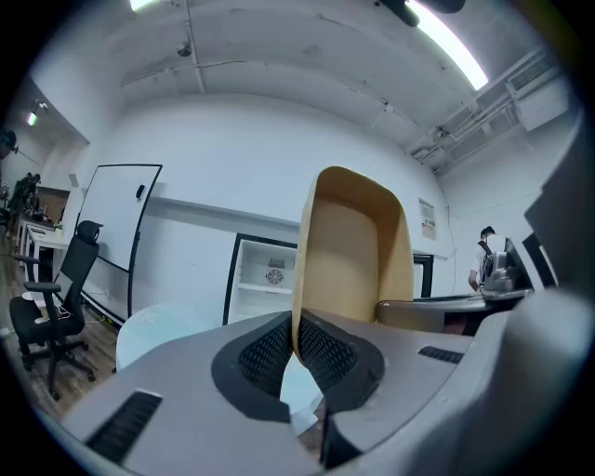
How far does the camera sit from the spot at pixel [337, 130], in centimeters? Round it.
142 cm
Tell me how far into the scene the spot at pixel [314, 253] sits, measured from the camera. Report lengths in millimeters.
134 mm
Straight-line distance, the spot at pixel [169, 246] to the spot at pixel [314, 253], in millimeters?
1346 mm
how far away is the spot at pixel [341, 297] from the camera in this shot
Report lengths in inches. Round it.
5 in
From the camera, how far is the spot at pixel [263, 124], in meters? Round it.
1.23 m
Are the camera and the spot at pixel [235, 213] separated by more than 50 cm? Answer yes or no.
Yes
